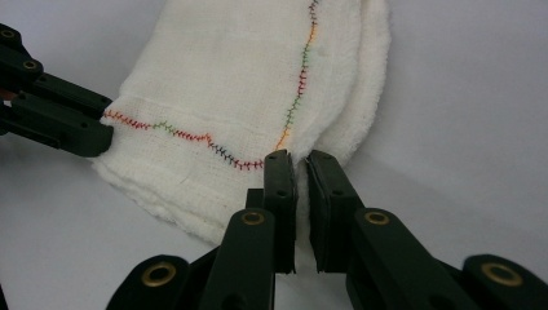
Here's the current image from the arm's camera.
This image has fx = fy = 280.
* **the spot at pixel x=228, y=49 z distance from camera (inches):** 6.2
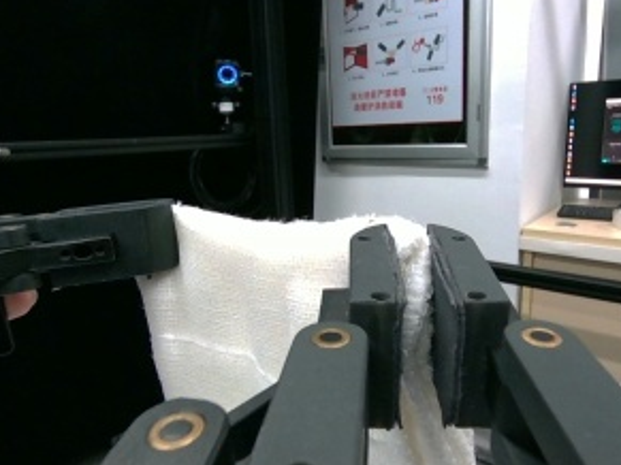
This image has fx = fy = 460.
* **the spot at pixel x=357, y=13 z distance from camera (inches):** 59.1
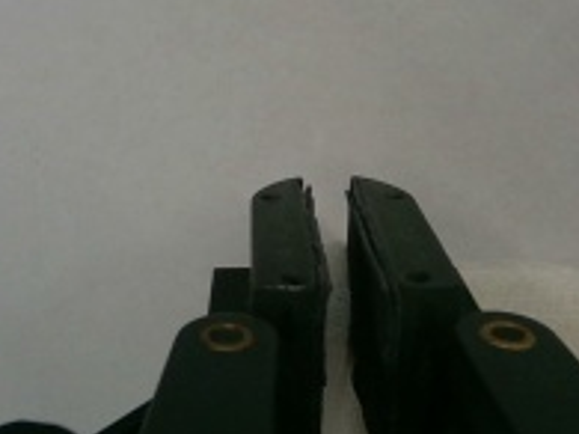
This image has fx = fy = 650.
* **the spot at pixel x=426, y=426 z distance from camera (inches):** 3.1
